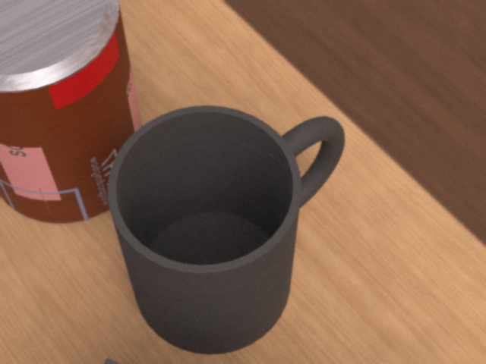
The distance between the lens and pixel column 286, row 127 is 421 millimeters.
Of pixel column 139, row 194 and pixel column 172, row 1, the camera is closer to pixel column 139, row 194.
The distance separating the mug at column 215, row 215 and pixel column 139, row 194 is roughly 57 millimeters.
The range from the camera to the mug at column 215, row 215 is 391 millimeters.
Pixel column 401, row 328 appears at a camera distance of 368 millimeters.
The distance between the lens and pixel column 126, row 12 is 458 millimeters.
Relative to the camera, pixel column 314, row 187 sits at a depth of 372 millimeters.
